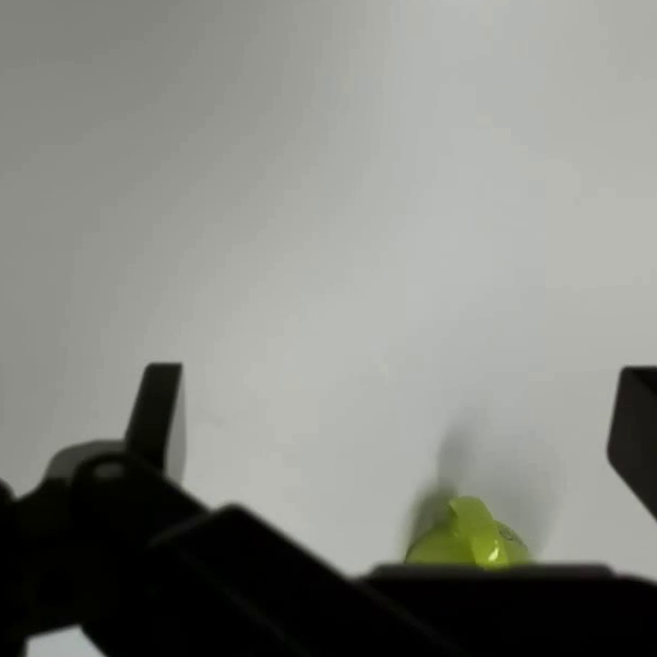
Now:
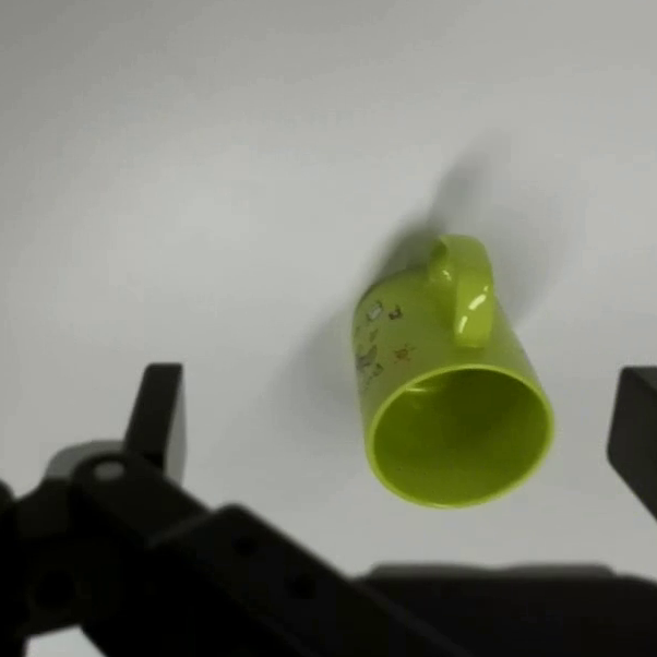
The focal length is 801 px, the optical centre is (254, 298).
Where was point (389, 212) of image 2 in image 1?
[406, 486]
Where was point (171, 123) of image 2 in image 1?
[219, 461]
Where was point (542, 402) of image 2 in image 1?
hidden
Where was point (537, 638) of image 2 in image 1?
on the gripper
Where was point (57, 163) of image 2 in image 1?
hidden
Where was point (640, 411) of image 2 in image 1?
on the gripper
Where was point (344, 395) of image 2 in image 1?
hidden
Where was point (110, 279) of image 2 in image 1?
hidden
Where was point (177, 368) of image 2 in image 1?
on the gripper
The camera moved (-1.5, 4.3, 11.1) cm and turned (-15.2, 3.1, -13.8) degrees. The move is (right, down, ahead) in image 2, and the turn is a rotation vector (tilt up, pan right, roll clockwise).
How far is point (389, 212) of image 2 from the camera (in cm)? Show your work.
Match in image 1: (406, 486)
Lens distortion: small
With the camera's turn undone = (406, 486) rotated by (15.2, -3.1, 13.8) degrees = (336, 296)
Shift in y = 296 − 212 = 84 px
Pixels from centre = 296 − 298 = -2 px
Depth = (focal length × move down − pixels from centre × move ahead) / shift = (801 × 4.3 − (-2) × 11.1) / 84 = (3444.3 − (-22.2)) / 84 = 3466.5 / 84 = 41.3 cm
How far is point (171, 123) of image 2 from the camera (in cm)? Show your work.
Match in image 1: (219, 461)
Lens distortion: small
With the camera's turn undone = (219, 461) rotated by (15.2, -3.1, 13.8) degrees = (164, 230)
Shift in y = 230 − 123 = 107 px
Pixels from centre = 230 − 298 = -68 px
Depth = (focal length × move down − pixels from centre × move ahead) / shift = (801 × 4.3 − (-68) × 11.1) / 107 = (3444.3 − (-754.8)) / 107 = 4199.1 / 107 = 39.2 cm
